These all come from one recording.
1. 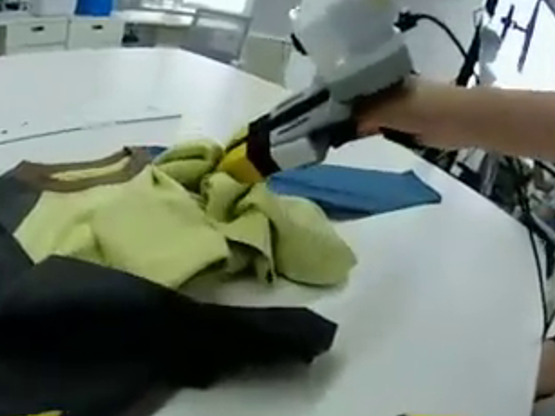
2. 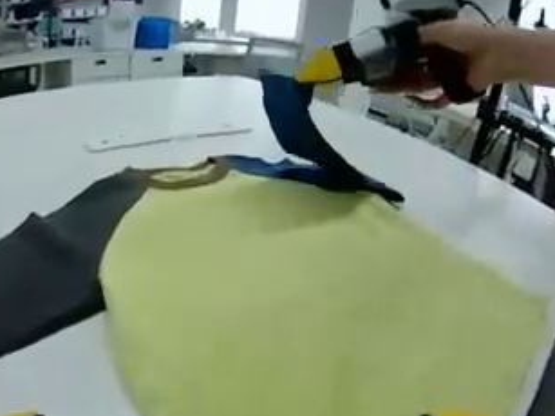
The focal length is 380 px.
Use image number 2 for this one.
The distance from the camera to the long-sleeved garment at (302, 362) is 23cm.
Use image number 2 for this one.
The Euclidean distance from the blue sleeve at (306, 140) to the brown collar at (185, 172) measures 15cm.
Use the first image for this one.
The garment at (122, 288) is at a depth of 18cm.
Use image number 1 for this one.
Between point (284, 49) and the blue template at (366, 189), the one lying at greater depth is point (284, 49).
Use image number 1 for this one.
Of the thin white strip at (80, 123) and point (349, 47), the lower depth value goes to point (349, 47).
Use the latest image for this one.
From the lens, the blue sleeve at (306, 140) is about 42cm away.
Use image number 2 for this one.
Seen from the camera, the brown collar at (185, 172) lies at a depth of 46cm.
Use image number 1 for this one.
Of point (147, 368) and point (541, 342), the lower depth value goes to point (147, 368).
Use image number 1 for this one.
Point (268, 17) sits 430cm from the camera.
